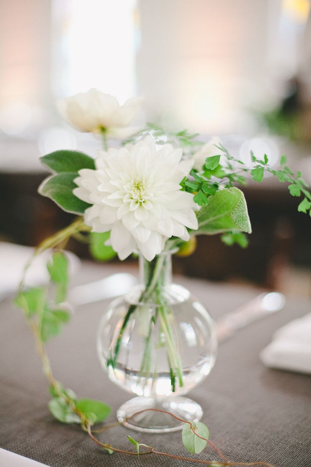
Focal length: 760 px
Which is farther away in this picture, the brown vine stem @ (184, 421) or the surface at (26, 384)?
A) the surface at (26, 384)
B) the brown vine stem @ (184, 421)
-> A
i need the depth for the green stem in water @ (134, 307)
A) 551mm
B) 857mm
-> A
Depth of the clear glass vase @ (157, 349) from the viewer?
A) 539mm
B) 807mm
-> A
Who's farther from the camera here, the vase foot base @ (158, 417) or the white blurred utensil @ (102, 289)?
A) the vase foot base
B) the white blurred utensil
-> B
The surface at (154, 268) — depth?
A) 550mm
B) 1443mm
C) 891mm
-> A
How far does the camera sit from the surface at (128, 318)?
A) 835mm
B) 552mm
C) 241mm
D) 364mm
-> B
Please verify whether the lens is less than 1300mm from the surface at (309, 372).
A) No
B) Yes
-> B
